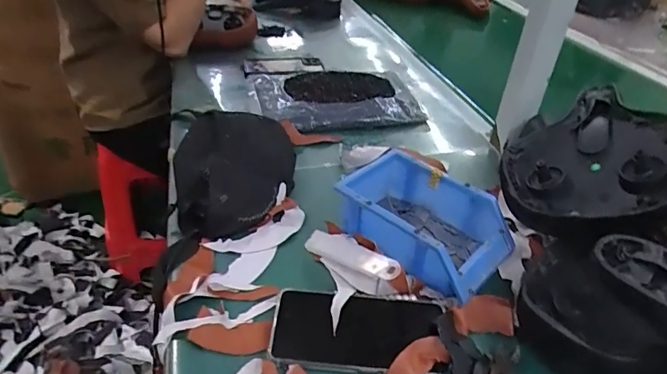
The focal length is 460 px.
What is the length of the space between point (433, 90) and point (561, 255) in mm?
562

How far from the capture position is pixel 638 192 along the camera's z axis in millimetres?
455

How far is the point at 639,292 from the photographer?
36.3cm

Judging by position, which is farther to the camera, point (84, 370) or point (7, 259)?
point (7, 259)

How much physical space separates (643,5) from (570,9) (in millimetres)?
1410

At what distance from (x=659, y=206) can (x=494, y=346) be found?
0.20 m

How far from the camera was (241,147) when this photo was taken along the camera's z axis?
645 millimetres

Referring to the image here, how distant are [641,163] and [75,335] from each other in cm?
114.8

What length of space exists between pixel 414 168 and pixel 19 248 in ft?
4.76

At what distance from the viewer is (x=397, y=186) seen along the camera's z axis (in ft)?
1.94

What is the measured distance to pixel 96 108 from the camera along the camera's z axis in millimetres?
1036

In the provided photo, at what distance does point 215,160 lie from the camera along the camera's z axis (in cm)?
58.4

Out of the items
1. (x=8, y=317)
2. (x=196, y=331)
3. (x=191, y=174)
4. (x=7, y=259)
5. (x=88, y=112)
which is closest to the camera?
(x=196, y=331)

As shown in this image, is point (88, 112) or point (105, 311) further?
point (105, 311)

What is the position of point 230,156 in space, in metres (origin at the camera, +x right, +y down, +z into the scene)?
(-0.132, -0.040, 0.588)

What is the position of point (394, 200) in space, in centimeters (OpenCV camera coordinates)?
(8.0, 1.8, 60.5)

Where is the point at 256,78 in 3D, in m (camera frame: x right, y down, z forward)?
(-0.159, -0.223, 0.946)

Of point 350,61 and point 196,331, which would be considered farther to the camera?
point 350,61

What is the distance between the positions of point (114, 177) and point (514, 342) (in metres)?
1.27

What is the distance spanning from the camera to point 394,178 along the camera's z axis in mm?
579

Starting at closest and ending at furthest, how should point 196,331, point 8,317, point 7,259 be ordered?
point 196,331 < point 8,317 < point 7,259

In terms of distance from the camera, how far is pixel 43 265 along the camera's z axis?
4.517 feet

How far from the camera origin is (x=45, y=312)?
1.17m
